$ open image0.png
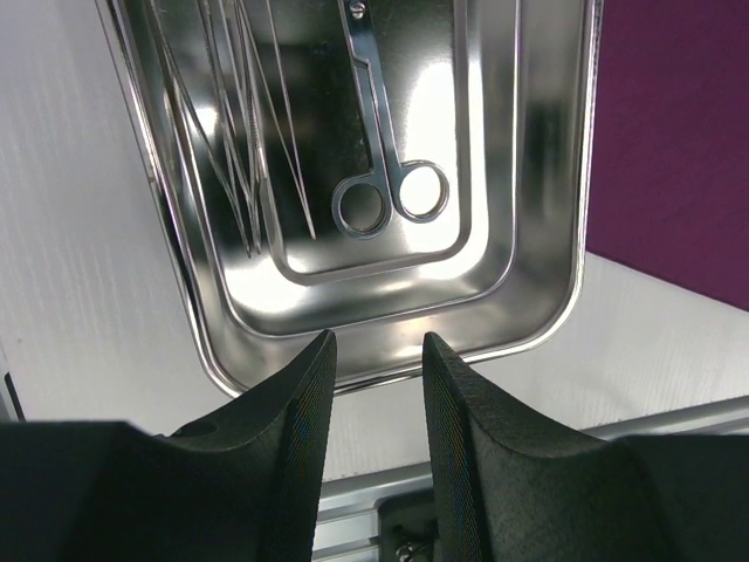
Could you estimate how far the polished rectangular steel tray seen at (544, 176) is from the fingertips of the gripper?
111 millimeters
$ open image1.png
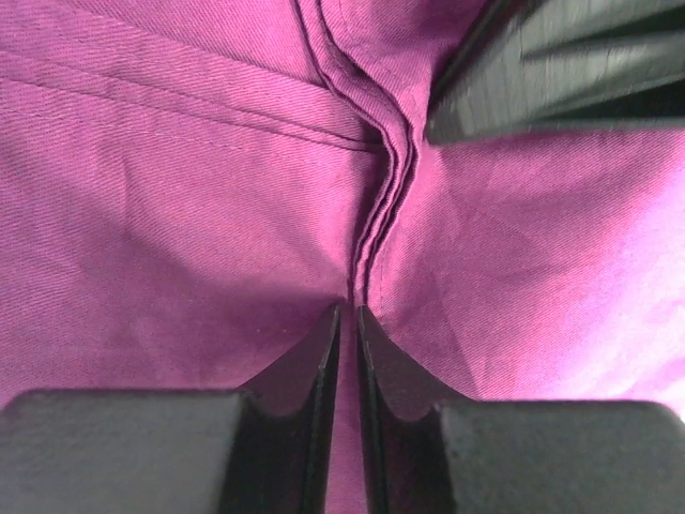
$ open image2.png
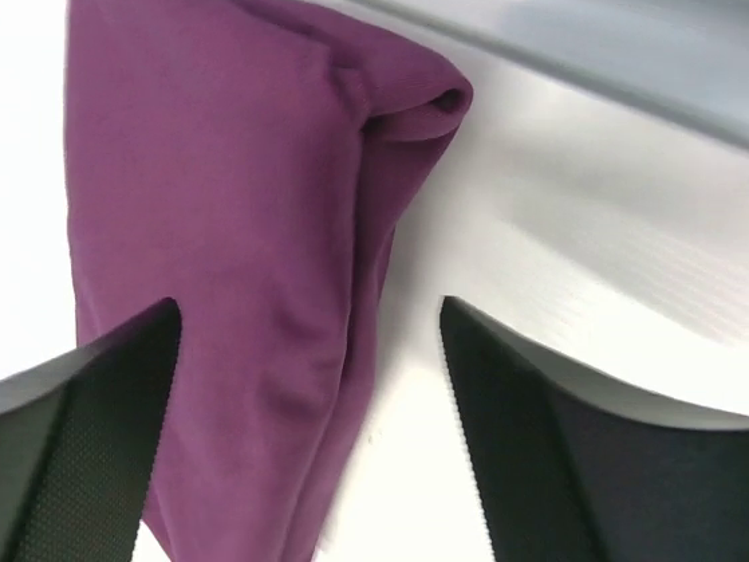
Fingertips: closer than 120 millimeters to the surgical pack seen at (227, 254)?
Yes
